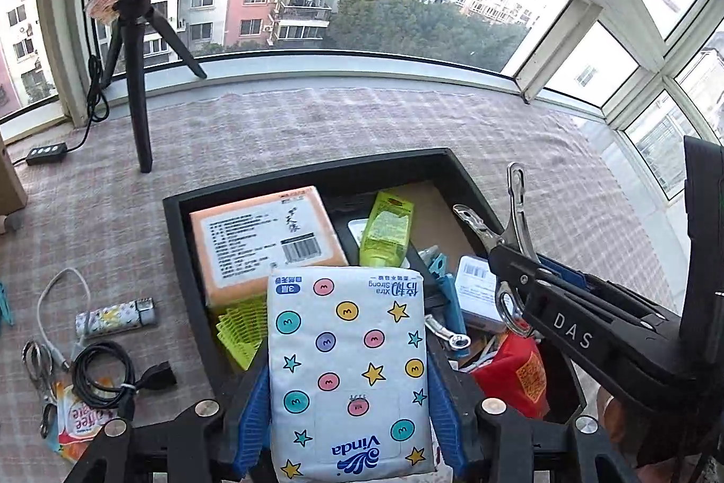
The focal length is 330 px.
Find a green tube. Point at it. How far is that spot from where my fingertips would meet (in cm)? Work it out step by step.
Where the fingertips would meet: at (350, 342), depth ≈ 13.1 cm
Green tube: at (384, 244), depth ≈ 30.6 cm
Ahead = object depth − fingertip depth = 30.6 − 13.1 = 17.5 cm
Right of the fingertips ≈ 3.2 cm
Down from the fingertips ≈ -4.7 cm
Straight-line distance = √(ahead² + right² + down²) = √(17.5² + 3.2² + (-4.7)²) = 18.4 cm
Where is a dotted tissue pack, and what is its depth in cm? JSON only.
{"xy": [345, 330], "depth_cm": 10.3}
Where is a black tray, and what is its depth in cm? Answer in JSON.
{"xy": [336, 179], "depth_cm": 31.8}
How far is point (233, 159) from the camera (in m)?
0.34
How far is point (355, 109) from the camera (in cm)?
43.8
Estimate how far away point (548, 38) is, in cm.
45.4
